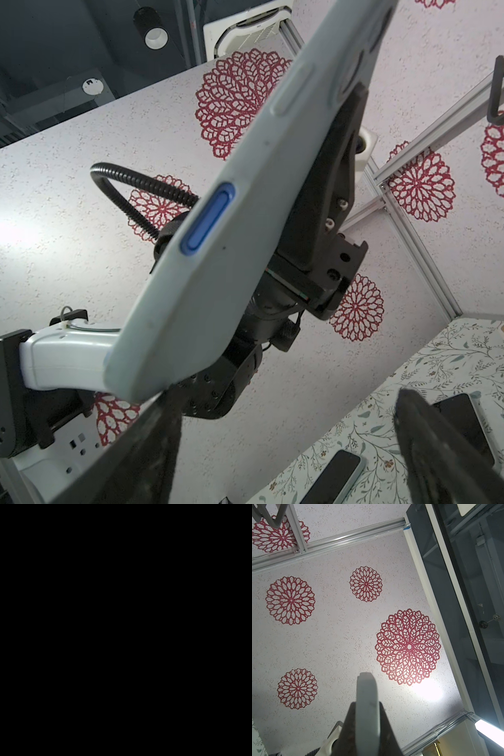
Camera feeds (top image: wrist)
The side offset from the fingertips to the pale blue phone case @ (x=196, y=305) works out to 0.027 meters left.
